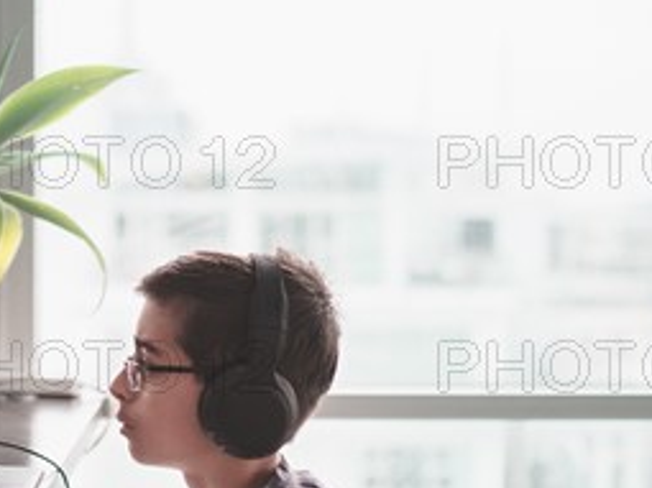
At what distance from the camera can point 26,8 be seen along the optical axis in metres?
2.74

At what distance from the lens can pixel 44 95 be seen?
2.18 metres

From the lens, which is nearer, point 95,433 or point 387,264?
point 95,433

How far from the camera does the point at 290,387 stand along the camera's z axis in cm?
146

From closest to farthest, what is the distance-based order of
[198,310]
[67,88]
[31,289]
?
[198,310] → [67,88] → [31,289]

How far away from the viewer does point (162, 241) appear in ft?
9.34

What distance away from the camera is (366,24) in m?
2.89

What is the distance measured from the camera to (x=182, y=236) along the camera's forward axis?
285cm

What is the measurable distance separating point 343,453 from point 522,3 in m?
1.03

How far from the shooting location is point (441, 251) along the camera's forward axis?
291cm

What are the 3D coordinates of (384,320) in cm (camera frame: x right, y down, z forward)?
(12, 16, 290)

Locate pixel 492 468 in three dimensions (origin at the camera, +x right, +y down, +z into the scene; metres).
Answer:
(0.35, 0.48, 2.93)

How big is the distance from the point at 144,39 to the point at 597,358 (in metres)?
1.18

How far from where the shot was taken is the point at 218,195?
2.84 meters

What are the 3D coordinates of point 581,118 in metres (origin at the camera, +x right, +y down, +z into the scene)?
(0.54, -0.27, 2.93)

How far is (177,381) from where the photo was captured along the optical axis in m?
1.52

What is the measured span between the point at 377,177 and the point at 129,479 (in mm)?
844

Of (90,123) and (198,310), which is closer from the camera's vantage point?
(198,310)

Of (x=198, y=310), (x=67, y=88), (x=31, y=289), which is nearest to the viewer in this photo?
(x=198, y=310)

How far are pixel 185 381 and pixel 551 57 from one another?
1.65 m

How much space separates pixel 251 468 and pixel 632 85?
5.69 feet

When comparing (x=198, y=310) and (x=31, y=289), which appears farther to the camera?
(x=31, y=289)

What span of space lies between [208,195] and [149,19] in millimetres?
395
